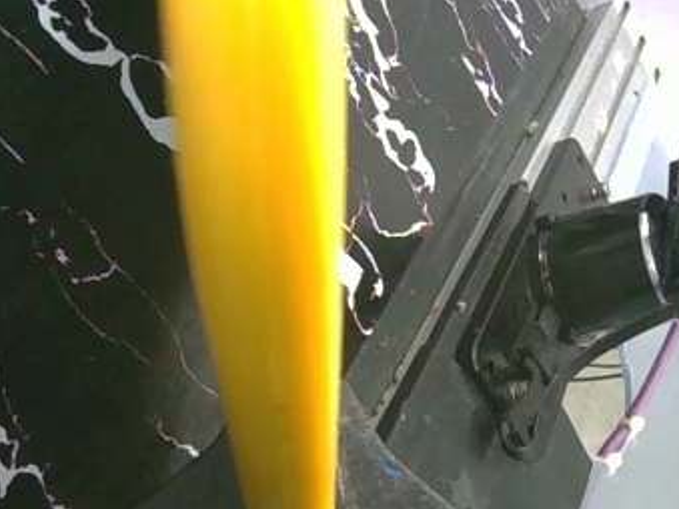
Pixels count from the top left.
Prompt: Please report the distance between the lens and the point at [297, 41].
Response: 5.0 cm.

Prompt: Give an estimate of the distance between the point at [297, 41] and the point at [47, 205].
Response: approx 20.3 cm

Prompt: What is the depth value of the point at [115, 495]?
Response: 23.1 cm from the camera.

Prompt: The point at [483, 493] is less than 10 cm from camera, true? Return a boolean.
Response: false

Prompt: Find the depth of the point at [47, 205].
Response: I'd say 23.7 cm.

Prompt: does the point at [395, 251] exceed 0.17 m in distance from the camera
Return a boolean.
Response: true

